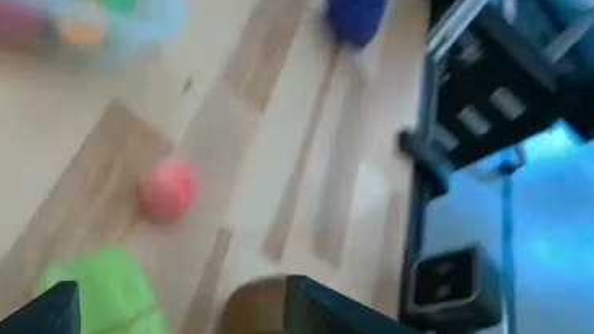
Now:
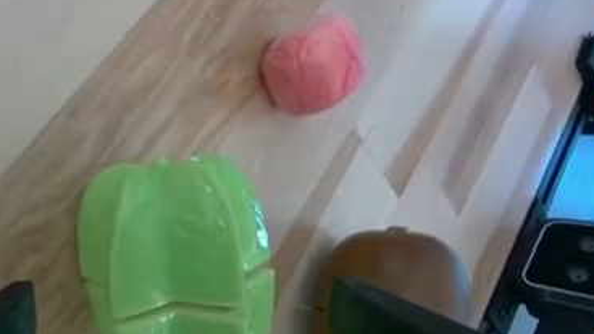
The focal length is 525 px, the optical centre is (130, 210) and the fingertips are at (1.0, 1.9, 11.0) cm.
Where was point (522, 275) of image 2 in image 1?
[410, 304]
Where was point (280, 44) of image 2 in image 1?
[144, 184]
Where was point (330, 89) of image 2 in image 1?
[178, 203]
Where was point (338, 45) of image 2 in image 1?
[177, 177]
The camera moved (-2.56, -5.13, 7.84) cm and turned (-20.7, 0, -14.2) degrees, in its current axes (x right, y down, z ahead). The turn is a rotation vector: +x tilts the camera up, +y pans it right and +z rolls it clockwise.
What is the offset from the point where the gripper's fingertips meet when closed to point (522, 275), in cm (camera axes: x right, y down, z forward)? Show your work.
Same point in image 1: (410, 304)
Lens distortion: small
Corrected for the turn = (410, 304) rotated by (20.7, 0, 14.2) degrees = (396, 179)
Shift in x = 396 - 522 = -126 px
Pixels from centre = 396 - 130 = 266 px
Depth = (focal length * move right - pixels from centre * move ahead) / shift = (525 * (-2.56) - 266 * 7.84) / (-126) = (-1344 - 2085.44) / (-126) = -3429.44 / (-126) = 27.2 cm
Right of the camera: about 20.6 cm
Down from the camera: about 3.4 cm
Offset = (right, down, depth) - fingertips = (20.6, 3.4, 27.2) - (1.0, 1.9, 11.0) = (19.6, 1.5, 16.2) cm
Would the fingertips close on that exact spot? no
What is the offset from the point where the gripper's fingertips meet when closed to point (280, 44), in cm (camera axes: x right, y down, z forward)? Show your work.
Same point in image 1: (144, 184)
Lens distortion: small
Corrected for the turn = (144, 184) rotated by (20.7, 0, 14.2) degrees = (177, -12)
Shift in x = 177 - 280 = -103 px
Pixels from centre = 177 - 130 = 47 px
Depth = (focal length * move right - pixels from centre * move ahead) / shift = (525 * (-2.56) - 47 * 7.84) / (-103) = (-1344 - 368.48) / (-103) = -1712.48 / (-103) = 16.6 cm
Right of the camera = (x - centre x) * depth / focal length = (280 - 130) * 16.6 / 525 = 4.7 cm
Down from the camera = (y - centre y) * depth / focal length = (44 - 210) * 16.6 / 525 = -5.2 cm
Offset = (right, down, depth) - fingertips = (4.7, -5.2, 16.6) - (1.0, 1.9, 11.0) = (3.7, -7.1, 5.6) cm
Would the fingertips close on that exact spot? no
